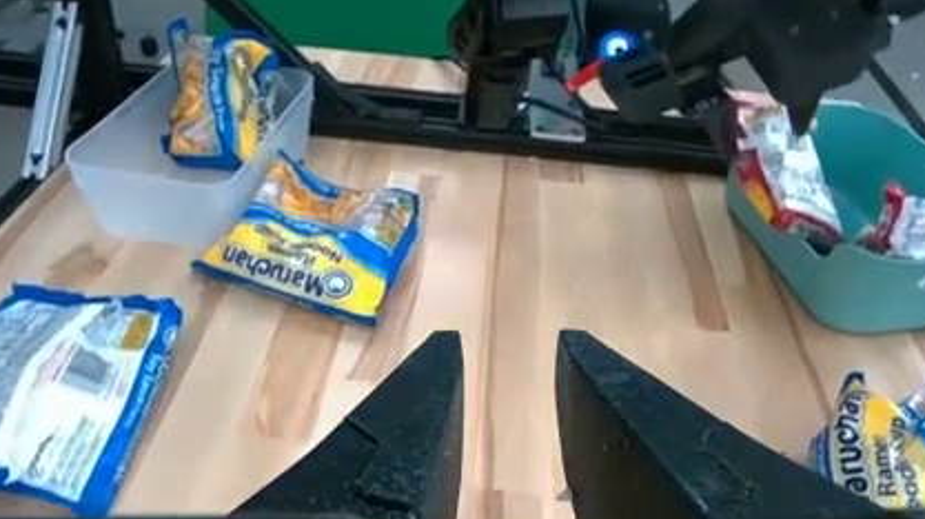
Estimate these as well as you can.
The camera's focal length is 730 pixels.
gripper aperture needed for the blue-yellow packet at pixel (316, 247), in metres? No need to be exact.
0.11 m
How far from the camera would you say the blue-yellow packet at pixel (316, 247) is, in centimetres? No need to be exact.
48 cm
